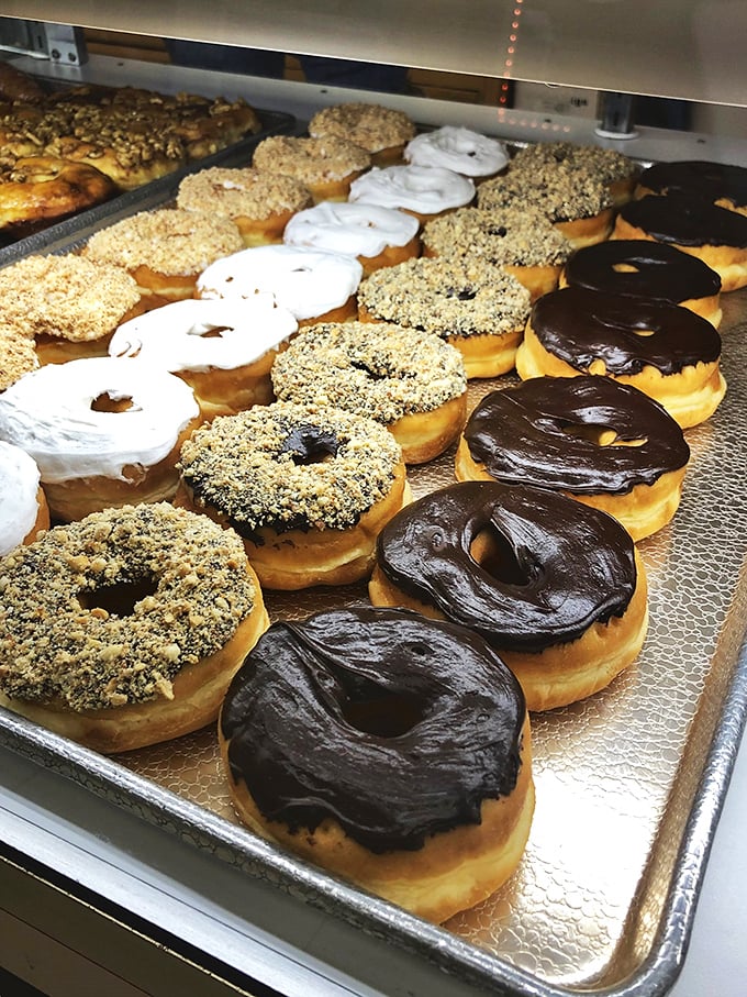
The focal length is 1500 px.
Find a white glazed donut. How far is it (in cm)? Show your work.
Pixel: (289, 280)
Edges: (203, 272), (357, 287)
Span in pixels = √((357 − 203)² + (287 − 272)²) = 155 px
True span ≈ 7.6 cm
Depth = focal length × true span ÷ span in pixels = 1500 × 7.6 ÷ 155 = 73.5 cm
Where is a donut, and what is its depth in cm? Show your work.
Pixel: (383, 754)
Edges: (247, 655), (522, 853)
Span in pixels = √((522 − 247)² + (853 − 655)²) = 339 px
True span ≈ 11.0 cm
Depth = focal length × true span ÷ span in pixels = 1500 × 11.0 ÷ 339 = 48.7 cm
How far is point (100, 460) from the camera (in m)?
0.603
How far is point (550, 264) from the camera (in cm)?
77.2
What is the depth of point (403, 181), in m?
0.858
